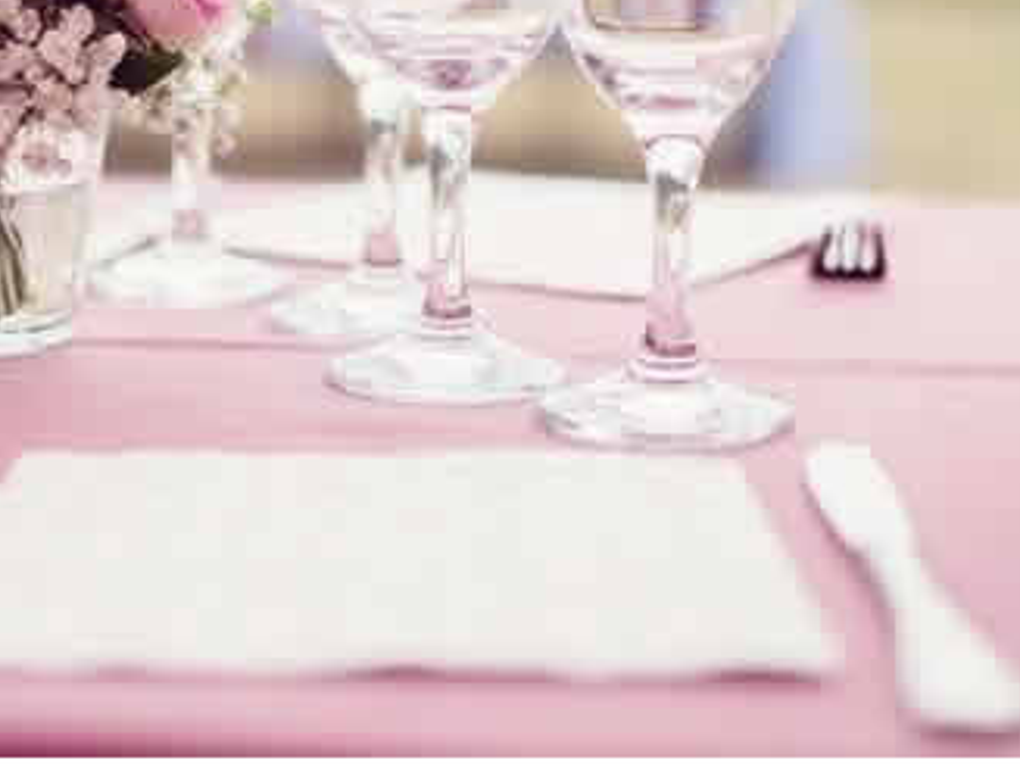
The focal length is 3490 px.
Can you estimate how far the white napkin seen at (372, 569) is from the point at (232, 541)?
My estimate is 3.7 centimetres.
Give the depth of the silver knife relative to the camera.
I'd say 74.3 centimetres.
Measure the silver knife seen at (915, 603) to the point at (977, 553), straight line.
That's roughly 5.3 centimetres.
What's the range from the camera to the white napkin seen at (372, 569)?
Depth: 77.1 centimetres.
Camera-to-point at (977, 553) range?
79.1 centimetres from the camera.
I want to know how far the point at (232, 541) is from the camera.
I'd say 79.0 centimetres.
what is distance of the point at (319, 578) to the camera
76.5 centimetres or so.
